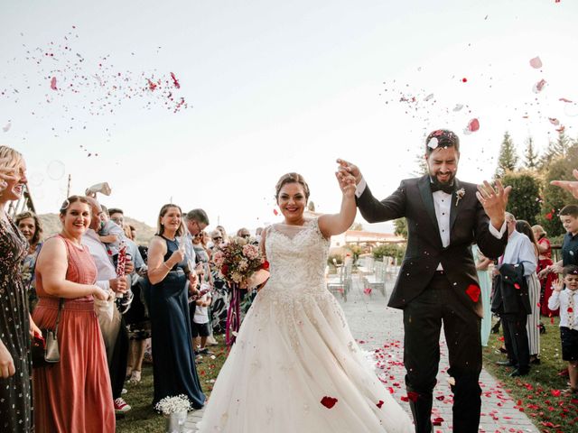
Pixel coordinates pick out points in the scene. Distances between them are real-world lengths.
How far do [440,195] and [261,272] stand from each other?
1.87 m

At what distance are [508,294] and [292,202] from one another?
434cm

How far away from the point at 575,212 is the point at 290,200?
466 cm

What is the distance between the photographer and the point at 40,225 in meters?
5.64

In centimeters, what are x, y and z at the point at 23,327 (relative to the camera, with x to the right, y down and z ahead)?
(-182, 76, 280)

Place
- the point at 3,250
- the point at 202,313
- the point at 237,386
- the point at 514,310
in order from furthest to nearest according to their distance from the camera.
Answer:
the point at 202,313, the point at 514,310, the point at 237,386, the point at 3,250

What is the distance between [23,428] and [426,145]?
366cm

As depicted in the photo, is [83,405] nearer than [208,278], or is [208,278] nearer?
[83,405]

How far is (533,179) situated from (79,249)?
35297 mm

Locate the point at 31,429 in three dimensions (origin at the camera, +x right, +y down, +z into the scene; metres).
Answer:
(-1.76, 1.46, 2.77)

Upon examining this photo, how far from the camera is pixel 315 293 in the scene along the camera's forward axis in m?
3.71

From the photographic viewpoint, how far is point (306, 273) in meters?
3.75

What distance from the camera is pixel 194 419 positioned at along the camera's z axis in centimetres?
453

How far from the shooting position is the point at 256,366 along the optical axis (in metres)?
3.35

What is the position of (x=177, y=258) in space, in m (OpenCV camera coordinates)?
(-1.30, 0.49, 4.76)

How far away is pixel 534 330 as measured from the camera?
6.53m

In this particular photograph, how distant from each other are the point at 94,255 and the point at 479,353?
4.14 m

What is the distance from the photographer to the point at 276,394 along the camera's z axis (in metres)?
3.17

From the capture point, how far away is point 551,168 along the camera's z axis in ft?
105

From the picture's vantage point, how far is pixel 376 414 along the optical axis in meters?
3.38

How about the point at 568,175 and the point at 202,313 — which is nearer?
the point at 202,313

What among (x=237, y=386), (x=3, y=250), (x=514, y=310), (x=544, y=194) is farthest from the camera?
(x=544, y=194)

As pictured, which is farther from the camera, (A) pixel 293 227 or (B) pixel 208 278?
(B) pixel 208 278
